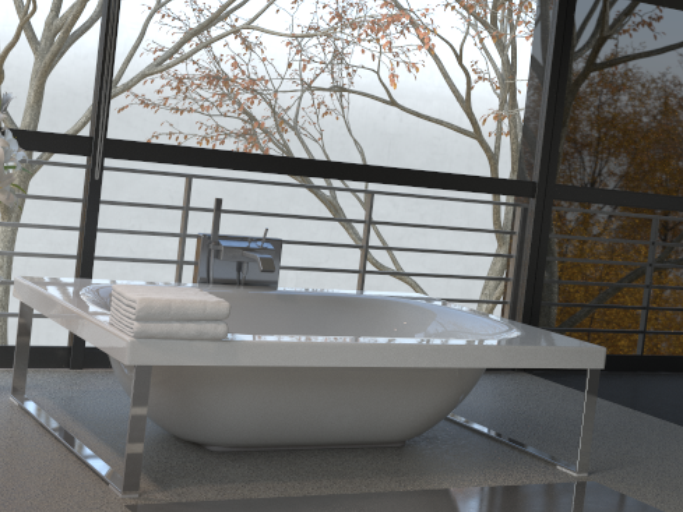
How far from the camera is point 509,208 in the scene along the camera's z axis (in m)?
22.2

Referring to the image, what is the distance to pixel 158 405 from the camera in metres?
4.44

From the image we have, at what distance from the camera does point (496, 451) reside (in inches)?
201

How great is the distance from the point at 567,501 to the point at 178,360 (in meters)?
1.52

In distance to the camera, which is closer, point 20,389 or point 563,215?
point 20,389

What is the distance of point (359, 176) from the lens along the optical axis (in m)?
6.40

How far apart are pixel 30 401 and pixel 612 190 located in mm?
3230

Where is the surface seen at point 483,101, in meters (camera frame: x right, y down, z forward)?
(1.01, -1.10, 8.76)

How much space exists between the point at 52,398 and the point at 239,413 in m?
1.10

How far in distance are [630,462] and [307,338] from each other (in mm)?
1704

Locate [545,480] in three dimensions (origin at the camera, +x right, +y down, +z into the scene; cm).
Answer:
(77, 84, 472)

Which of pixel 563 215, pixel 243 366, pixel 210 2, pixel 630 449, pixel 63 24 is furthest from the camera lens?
pixel 63 24

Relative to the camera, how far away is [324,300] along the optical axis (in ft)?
18.1

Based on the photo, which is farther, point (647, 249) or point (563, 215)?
point (563, 215)

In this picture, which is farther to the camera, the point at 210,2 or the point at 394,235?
the point at 394,235

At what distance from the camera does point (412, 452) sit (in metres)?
4.92

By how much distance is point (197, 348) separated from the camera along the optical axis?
396 centimetres

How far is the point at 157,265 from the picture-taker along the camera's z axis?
7232mm

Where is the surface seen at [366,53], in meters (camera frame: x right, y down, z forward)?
(0.16, -1.33, 8.08)

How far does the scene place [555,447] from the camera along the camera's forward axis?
5.30m

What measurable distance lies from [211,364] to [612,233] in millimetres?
3156

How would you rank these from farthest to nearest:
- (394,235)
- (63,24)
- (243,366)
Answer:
(63,24) → (394,235) → (243,366)

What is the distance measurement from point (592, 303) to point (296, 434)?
8.34 feet
